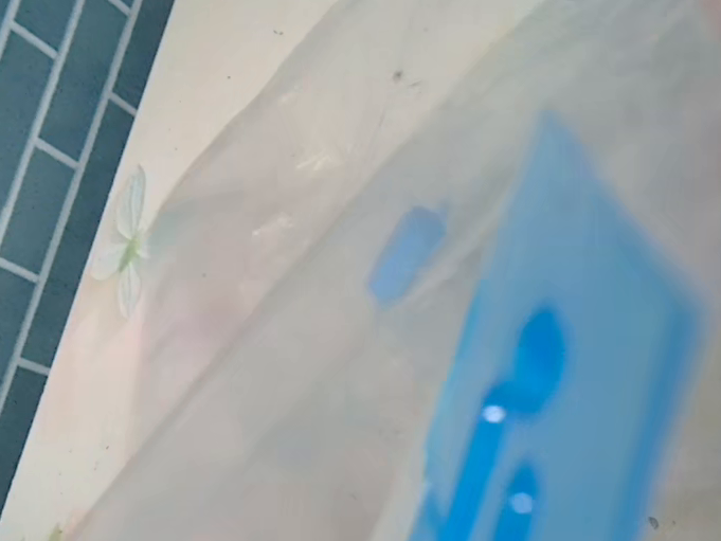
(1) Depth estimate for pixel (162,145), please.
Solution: approx. 537 millimetres
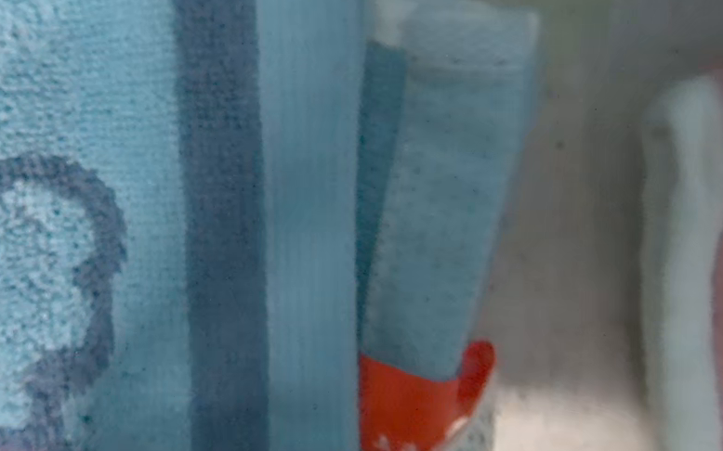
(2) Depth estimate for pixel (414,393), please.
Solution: approx. 94 millimetres
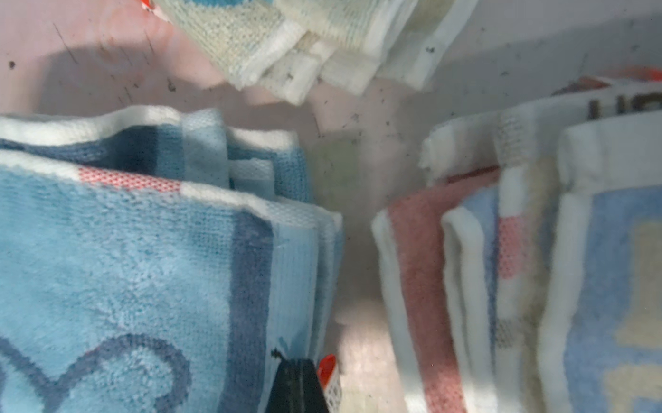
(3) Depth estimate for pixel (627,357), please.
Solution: approx. 96 millimetres
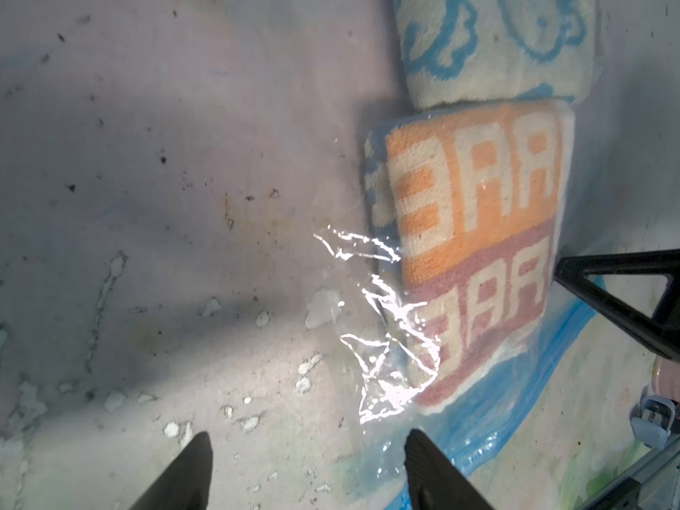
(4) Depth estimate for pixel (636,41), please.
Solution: approx. 274 millimetres
